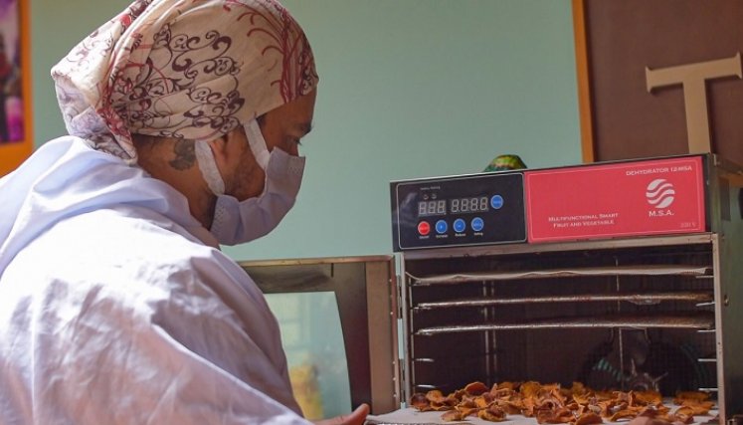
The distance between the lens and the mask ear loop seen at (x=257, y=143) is 66.6 in.
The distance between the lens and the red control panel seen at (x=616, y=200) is 83.1 in.
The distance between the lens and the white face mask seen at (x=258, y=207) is 70.6 in.
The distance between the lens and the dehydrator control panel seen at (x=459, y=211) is 86.9 in.
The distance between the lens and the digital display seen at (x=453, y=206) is 87.1 in.
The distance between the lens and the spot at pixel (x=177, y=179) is 65.0 in.
